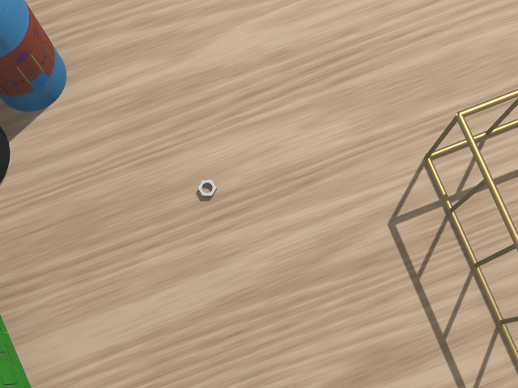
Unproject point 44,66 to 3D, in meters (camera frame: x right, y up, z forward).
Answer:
(-0.163, 0.097, 0.634)

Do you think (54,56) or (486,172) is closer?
(486,172)

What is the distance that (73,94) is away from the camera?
69.1 centimetres

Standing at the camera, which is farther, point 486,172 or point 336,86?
point 336,86

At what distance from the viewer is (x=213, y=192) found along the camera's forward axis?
66.7cm

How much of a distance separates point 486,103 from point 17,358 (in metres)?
0.396

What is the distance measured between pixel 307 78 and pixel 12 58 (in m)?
0.239

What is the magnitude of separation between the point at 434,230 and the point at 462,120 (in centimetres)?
13.1

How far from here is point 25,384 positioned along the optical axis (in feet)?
2.067

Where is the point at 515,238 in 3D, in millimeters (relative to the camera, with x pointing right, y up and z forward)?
(167, -29, 546)

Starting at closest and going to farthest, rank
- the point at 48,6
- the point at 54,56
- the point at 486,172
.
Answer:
the point at 486,172, the point at 54,56, the point at 48,6

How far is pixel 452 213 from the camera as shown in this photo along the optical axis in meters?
0.664

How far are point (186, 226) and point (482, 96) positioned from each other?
0.874 ft

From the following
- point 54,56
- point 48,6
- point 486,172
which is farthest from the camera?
point 48,6

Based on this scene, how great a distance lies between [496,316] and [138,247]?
0.285 meters

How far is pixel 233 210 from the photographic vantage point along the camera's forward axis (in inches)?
26.41

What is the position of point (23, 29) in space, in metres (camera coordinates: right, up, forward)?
(-0.162, 0.113, 0.575)

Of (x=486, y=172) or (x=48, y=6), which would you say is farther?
(x=48, y=6)

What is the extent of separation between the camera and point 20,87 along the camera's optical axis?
635 millimetres

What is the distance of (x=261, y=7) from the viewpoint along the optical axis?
70.7 cm

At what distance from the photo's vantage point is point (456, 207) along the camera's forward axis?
25.38 inches

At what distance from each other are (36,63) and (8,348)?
0.215 metres

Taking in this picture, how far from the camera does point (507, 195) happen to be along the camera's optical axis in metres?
0.673
